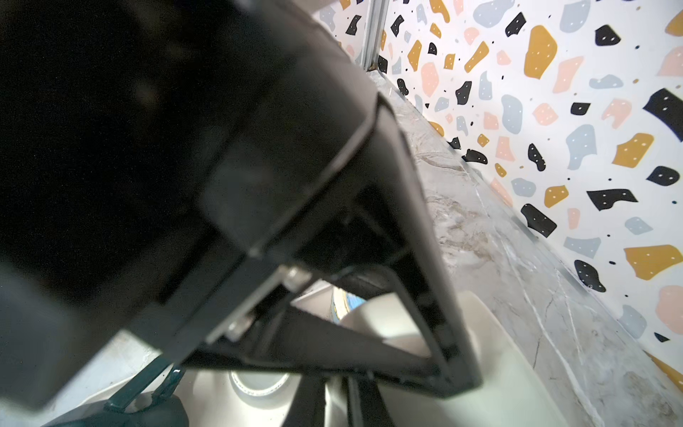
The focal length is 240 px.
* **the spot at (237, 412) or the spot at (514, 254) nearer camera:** spot at (237, 412)
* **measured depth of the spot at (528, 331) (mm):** 321
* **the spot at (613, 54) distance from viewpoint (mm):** 279
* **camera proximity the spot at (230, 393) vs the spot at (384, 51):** spot at (230, 393)
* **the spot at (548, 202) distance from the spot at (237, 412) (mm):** 518
